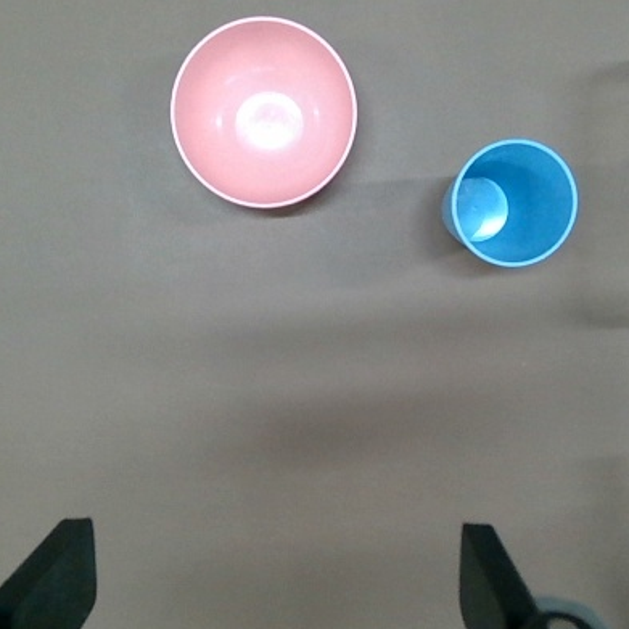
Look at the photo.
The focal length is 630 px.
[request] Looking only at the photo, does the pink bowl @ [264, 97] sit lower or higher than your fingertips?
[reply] higher
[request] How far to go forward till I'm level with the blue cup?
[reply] about 353 millimetres
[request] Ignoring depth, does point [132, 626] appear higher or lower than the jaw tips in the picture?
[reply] lower
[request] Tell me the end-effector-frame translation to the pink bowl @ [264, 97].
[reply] left: 33 millimetres, then up: 187 millimetres, then forward: 348 millimetres
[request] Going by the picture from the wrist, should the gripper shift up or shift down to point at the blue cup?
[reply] up
